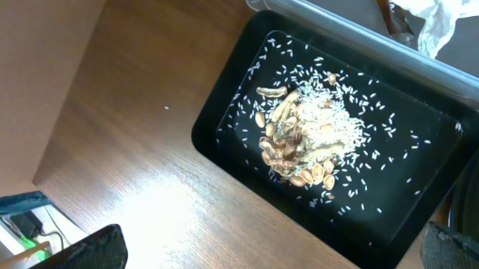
> What is the longest dimension of the black tray at 371,233? Give it in centimetres. Digits only.
28.2
> Estimate the distance from the camera to the black tray at 371,233. Give it in centimetres. Digits only.
33.9
> Any idea how wide the black tray at 371,233 is? Give it in centimetres. Digits only.
20.1
